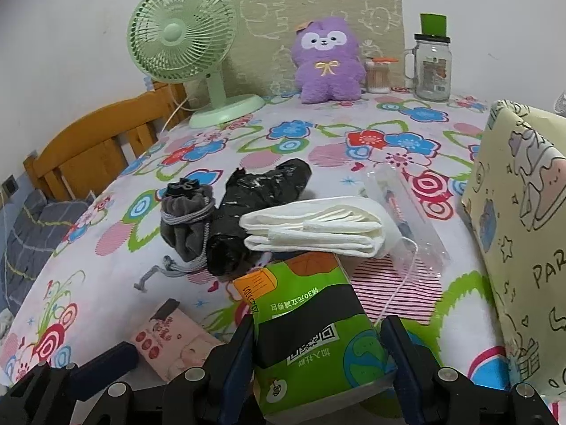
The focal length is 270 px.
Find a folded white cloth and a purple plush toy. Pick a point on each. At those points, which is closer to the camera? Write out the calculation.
Folded white cloth: pixel (318, 232), depth ~ 12.8 cm
Purple plush toy: pixel (327, 63), depth ~ 43.2 cm
Comparison: 12.8 < 43.2
Answer: folded white cloth
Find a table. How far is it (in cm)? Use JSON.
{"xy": [114, 268], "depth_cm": 20.6}
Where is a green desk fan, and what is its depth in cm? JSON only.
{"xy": [186, 45], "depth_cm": 32.0}
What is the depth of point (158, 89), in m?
0.52
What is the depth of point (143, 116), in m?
0.57
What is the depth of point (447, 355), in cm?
12.7
